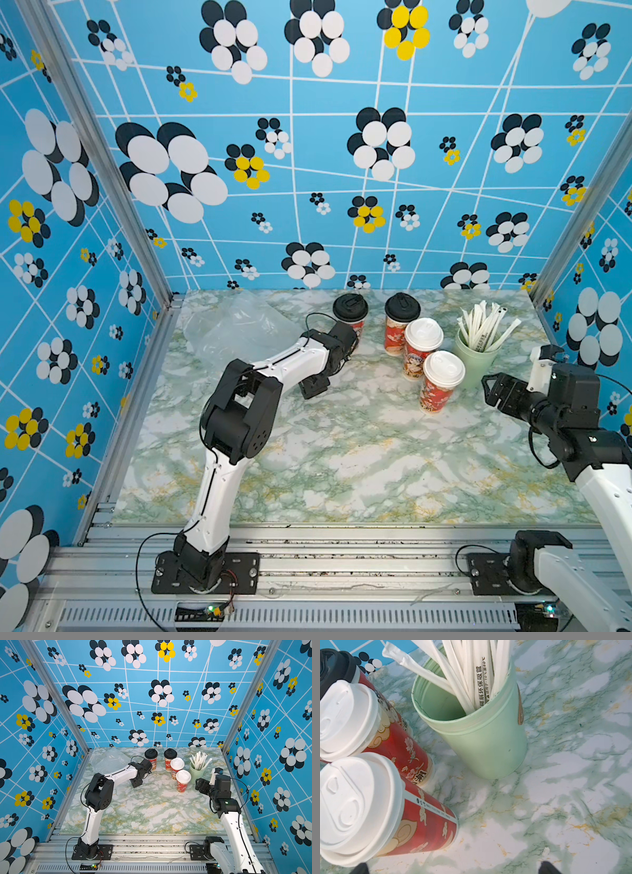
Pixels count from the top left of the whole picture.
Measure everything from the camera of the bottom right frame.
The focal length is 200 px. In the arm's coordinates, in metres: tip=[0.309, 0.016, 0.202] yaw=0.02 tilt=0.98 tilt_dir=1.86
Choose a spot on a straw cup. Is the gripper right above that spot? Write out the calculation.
Straw cup: pixel (476, 738)
Where the gripper would land: (504, 871)
Error right in the image ≈ 0.001 m
Error up in the image ≈ 0.113 m
Image right, in the arm's axes = (cos(yaw), sin(yaw)) = (cos(0.02), sin(0.02)) = (1.000, 0.020)
Image up, in the arm's axes = (-sin(yaw), cos(yaw)) = (-0.020, 1.000)
Move = error right · image right + error up · image up = 0.001 · (1.000, 0.020) + 0.113 · (-0.020, 1.000) = (-0.001, 0.113) m
New position = tip + move = (0.309, 0.016) + (-0.001, 0.113) = (0.308, 0.129) m
Distance to move = √((-0.001)² + 0.113²) = 0.113 m
Lined up (within 0.02 m)? 0.113 ≥ 0.02, so no
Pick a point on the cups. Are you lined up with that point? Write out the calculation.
Cups: pixel (422, 826)
Where the gripper would land: (504, 871)
Error right in the image ≈ -0.055 m
Error up in the image ≈ 0.035 m
Image right, in the arm's axes = (cos(yaw), sin(yaw)) = (cos(0.02), sin(0.02)) = (1.000, 0.020)
Image up, in the arm's axes = (-sin(yaw), cos(yaw)) = (-0.020, 1.000)
Move = error right · image right + error up · image up = -0.055 · (1.000, 0.020) + 0.035 · (-0.020, 1.000) = (-0.056, 0.034) m
New position = tip + move = (0.309, 0.016) + (-0.056, 0.034) = (0.253, 0.050) m
Distance to move = √((-0.056)² + 0.034²) = 0.066 m
Lined up (within 0.02 m)? 0.066 ≥ 0.02, so no
